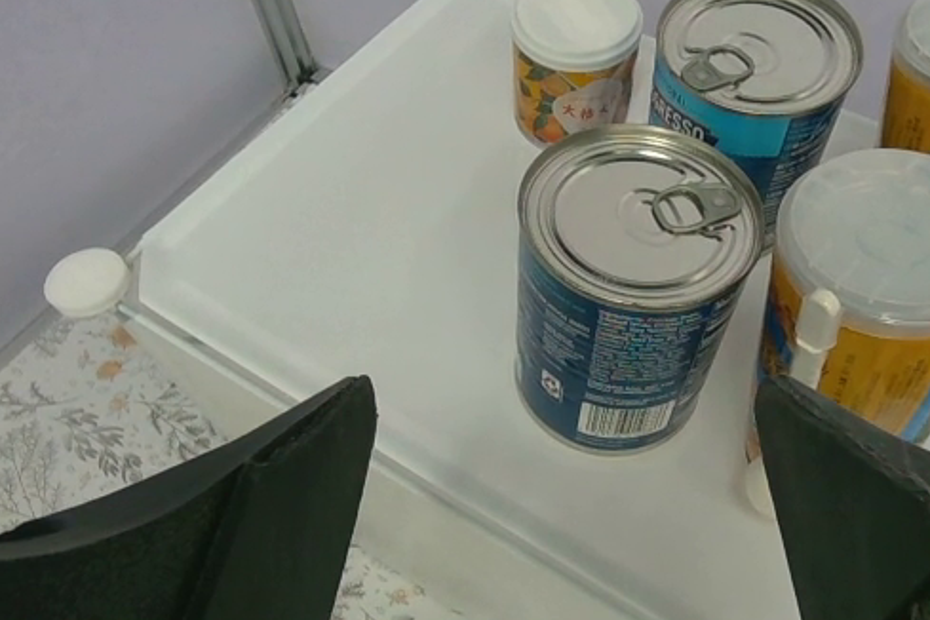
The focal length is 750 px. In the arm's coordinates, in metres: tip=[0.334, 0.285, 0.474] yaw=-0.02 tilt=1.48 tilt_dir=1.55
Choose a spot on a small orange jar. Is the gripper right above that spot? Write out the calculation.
Small orange jar: at (577, 25)
Going straight down, the gripper lands at: (569, 593)
Offset right in the picture: about 0.004 m
Offset up in the picture: about 0.246 m
Picture right, in the arm's axes = (cos(yaw), sin(yaw)) = (cos(-0.02), sin(-0.02)) = (1.000, -0.020)
Picture up, in the arm's axes = (-sin(yaw), cos(yaw)) = (0.020, 1.000)
Move = offset right * picture right + offset up * picture up = 0.004 * (1.000, -0.020) + 0.246 * (0.020, 1.000) = (0.009, 0.246) m
Goal = tip + move = (0.334, 0.285) + (0.009, 0.246) = (0.343, 0.531) m
Distance to move = sqrt(0.009^2 + 0.246^2) = 0.246 m
Lined up (within 0.02 m)? 0.246 >= 0.02, so no
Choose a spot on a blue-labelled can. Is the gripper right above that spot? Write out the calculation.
Blue-labelled can: at (641, 221)
Going straight down, the gripper lands at: (569, 593)
Offset right in the picture: about 0.026 m
Offset up in the picture: about 0.100 m
Picture right, in the arm's axes = (cos(yaw), sin(yaw)) = (cos(-0.02), sin(-0.02)) = (1.000, -0.020)
Picture up, in the arm's axes = (-sin(yaw), cos(yaw)) = (0.020, 1.000)
Move = offset right * picture right + offset up * picture up = 0.026 * (1.000, -0.020) + 0.100 * (0.020, 1.000) = (0.028, 0.099) m
Goal = tip + move = (0.334, 0.285) + (0.028, 0.099) = (0.362, 0.384) m
Distance to move = sqrt(0.028^2 + 0.099^2) = 0.103 m
Lined up (within 0.02 m)? 0.103 >= 0.02, so no
